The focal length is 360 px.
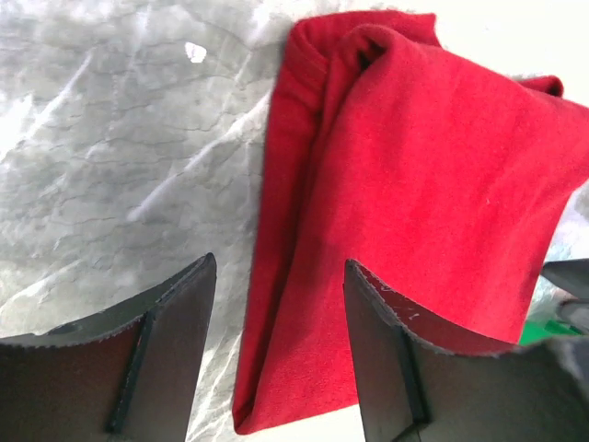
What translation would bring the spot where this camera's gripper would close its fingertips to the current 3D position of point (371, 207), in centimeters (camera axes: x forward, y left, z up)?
(2.2, -4.3, 2.5)

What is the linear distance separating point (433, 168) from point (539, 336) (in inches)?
14.44

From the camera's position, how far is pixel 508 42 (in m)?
0.220

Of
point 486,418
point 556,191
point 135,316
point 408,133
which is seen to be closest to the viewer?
point 486,418

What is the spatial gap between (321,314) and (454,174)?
10.5cm

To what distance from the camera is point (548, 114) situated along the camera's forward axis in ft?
0.674

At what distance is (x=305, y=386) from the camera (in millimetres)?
201

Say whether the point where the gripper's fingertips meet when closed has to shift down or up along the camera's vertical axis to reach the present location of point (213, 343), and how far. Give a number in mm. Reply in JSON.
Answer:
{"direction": "down", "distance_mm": 44}

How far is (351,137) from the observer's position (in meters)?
0.150

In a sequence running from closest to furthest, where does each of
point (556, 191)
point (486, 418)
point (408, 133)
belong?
point (486, 418) < point (408, 133) < point (556, 191)

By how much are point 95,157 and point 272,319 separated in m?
0.114

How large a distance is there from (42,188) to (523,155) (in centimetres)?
24.2

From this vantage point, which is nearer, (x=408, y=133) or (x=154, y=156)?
(x=154, y=156)

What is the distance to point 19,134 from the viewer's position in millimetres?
110

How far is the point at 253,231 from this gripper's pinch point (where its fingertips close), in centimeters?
2.9

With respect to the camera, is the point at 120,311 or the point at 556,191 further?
the point at 556,191

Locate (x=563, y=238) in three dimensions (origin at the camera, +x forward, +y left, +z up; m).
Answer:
(0.411, -0.312, -0.018)

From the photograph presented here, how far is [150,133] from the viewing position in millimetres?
130

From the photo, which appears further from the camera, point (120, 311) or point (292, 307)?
point (292, 307)

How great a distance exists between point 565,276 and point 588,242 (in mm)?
209

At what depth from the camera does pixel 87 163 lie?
0.123 metres

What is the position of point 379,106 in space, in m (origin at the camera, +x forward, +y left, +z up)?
(0.148, -0.036, 0.048)

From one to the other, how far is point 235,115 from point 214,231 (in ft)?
0.166

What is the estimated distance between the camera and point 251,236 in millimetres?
172

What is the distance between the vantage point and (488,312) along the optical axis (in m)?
0.276

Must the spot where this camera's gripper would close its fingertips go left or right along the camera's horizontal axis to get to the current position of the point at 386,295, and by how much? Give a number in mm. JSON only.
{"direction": "right", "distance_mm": 32}

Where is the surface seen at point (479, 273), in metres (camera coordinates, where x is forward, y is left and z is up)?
(0.248, -0.129, -0.034)
